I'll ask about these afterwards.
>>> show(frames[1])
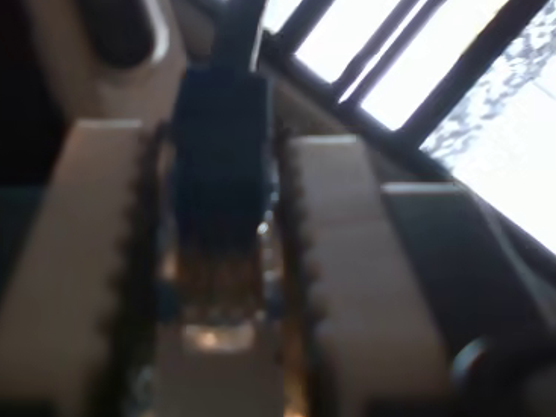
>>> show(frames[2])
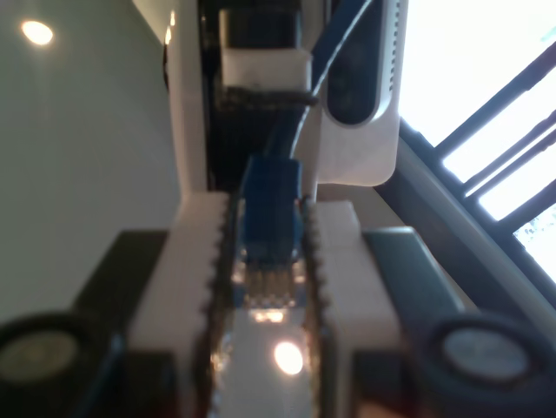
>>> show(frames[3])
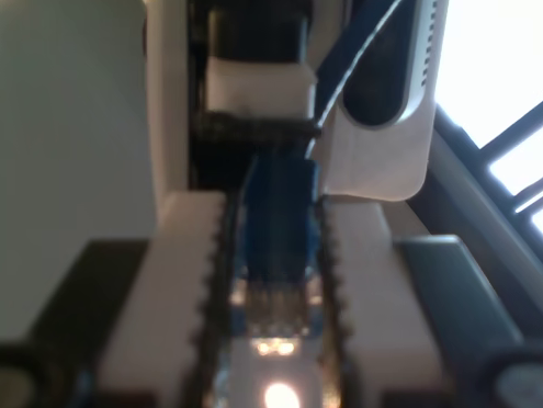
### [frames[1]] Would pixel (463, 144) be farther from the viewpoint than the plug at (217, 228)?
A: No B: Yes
B

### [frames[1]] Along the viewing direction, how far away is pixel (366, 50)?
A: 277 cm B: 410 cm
A

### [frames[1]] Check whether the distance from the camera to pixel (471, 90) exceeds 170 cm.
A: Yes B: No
A

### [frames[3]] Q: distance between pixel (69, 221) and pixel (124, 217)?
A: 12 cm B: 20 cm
B

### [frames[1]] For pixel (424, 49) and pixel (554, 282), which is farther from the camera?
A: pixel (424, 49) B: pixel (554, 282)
B

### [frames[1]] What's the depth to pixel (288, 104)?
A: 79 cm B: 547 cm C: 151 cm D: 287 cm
D

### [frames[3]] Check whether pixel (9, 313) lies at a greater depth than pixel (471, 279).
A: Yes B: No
A

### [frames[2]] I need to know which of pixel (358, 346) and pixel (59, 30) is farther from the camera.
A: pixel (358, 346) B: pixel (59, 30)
B

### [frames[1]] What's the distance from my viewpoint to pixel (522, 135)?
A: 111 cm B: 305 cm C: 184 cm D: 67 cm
B

